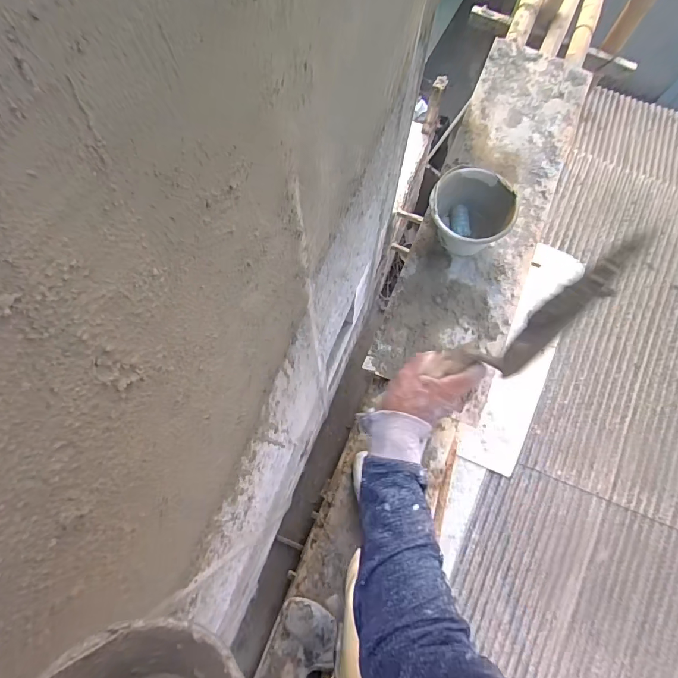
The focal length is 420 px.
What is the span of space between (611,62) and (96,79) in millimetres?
1902

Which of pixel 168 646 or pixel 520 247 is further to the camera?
pixel 520 247

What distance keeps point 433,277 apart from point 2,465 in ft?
3.95

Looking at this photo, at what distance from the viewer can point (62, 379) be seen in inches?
18.20

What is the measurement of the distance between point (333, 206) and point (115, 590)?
1118 millimetres

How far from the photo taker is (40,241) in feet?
1.21

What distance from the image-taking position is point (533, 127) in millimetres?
1463

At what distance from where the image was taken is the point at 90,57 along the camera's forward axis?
35.0 cm

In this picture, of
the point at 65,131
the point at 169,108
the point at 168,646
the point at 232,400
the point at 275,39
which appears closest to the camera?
the point at 65,131

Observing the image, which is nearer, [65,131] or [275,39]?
[65,131]

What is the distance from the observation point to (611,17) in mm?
1556

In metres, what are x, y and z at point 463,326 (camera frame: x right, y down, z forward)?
(0.395, -0.041, 1.350)

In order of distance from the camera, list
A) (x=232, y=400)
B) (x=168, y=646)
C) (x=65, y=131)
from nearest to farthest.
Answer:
(x=65, y=131) → (x=168, y=646) → (x=232, y=400)

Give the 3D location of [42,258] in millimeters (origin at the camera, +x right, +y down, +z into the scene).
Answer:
(-263, -72, 376)

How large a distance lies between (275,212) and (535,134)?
109.0 centimetres

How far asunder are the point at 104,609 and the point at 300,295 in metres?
0.91

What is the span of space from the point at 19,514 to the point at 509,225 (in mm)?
1271

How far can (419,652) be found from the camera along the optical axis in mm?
348

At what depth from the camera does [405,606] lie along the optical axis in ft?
1.23

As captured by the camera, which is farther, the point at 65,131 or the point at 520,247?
the point at 520,247

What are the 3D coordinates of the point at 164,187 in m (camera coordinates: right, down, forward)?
(-0.210, -0.182, 0.511)

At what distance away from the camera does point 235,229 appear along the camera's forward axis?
0.72 metres

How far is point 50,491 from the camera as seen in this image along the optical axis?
1.665ft
